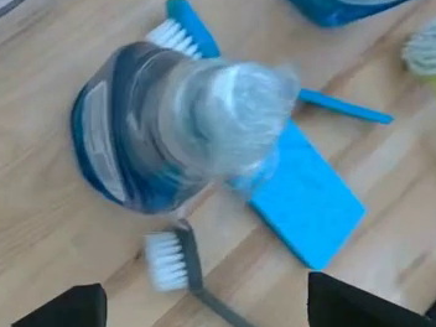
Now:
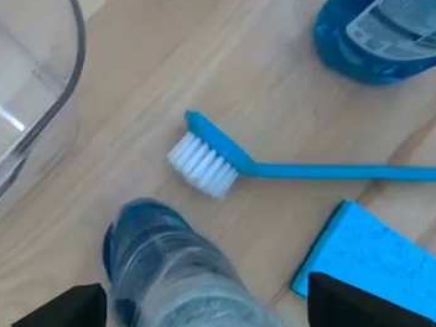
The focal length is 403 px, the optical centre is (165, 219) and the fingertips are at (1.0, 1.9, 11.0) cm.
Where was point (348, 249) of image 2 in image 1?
[280, 155]
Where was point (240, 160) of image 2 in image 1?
[211, 52]
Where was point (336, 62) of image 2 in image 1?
out of view
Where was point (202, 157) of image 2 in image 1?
[179, 41]
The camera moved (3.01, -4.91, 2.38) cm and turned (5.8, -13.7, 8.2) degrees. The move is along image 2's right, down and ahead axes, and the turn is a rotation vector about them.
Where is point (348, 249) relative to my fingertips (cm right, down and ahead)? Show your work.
Same point in image 1: (280, 155)
Lens distortion: small
Corrected for the turn = (280, 155) rotated by (-5.8, 13.7, -8.2) degrees = (383, 168)
Disparity in y = 168 - 249 = -81 px
Pixels from centre = 168 - 219 = -51 px
Depth = (focal length × move down - pixels from centre × move ahead) / disparity = (403 × (-4.91) - (-51) × 2.38) / (-81) = (-1978.73 - (-121.38)) / (-81) = -1857.35 / (-81) = 22.9 cm
Right of the camera = (x - centre x) × depth / focal length = (348 - 165) × 22.9 / 403 = 10.4 cm
Down from the camera = (y - centre y) × depth / focal length = (249 - 219) × 22.9 / 403 = 1.7 cm
Offset = (right, down, depth) - fingertips = (10.4, 1.7, 22.9) - (1.0, 1.9, 11.0) = (9.4, -0.2, 11.9) cm
Would closing now pinch that exact spot? no
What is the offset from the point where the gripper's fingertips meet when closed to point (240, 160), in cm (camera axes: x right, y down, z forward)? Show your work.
Same point in image 1: (211, 52)
Lens distortion: small
Corrected for the turn = (211, 52) rotated by (-5.8, 13.7, -8.2) degrees = (287, 79)
Disparity in y = 79 - 160 = -81 px
Pixels from centre = 79 - 219 = -140 px
Depth = (focal length × move down - pixels from centre × move ahead) / disparity = (403 × (-4.91) - (-140) × 2.38) / (-81) = (-1978.73 - (-333.2)) / (-81) = -1645.53 / (-81) = 20.3 cm
Right of the camera = (x - centre x) × depth / focal length = (240 - 165) × 20.3 / 403 = 3.8 cm
Down from the camera = (y - centre y) × depth / focal length = (160 - 219) × 20.3 / 403 = -3.0 cm
Offset = (right, down, depth) - fingertips = (3.8, -3.0, 20.3) - (1.0, 1.9, 11.0) = (2.8, -4.9, 9.3) cm
Would closing now pinch that exact spot? no
